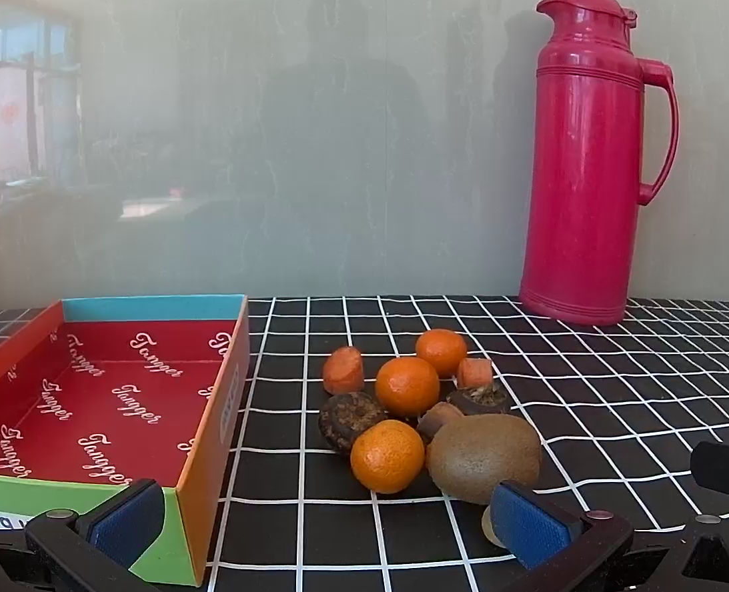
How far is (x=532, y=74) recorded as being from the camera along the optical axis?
1.824 ft

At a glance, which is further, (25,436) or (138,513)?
(25,436)

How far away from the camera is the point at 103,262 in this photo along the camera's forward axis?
0.568 metres

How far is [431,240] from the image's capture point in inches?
23.84

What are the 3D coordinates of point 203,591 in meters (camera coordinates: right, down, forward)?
(-0.069, 0.125, 0.179)

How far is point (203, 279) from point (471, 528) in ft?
1.514

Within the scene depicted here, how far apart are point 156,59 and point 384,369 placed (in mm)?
458

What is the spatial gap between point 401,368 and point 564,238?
0.973ft

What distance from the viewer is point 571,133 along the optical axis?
0.483 meters

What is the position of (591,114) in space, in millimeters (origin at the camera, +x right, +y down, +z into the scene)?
(240, -198, 466)

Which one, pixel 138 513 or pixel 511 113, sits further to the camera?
pixel 511 113

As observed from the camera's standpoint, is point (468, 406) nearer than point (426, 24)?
Yes

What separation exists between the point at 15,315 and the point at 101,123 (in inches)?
10.10

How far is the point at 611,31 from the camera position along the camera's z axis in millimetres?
446

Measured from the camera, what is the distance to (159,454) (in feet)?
0.880

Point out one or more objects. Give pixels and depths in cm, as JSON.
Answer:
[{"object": "empty red-lined box", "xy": [83, 409], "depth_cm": 30.8}, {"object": "brown kiwi", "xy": [483, 455], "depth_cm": 23.2}, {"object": "tall red thermos", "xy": [589, 164], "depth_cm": 48.3}]

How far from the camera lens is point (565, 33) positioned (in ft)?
1.534

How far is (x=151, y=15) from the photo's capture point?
0.490 m
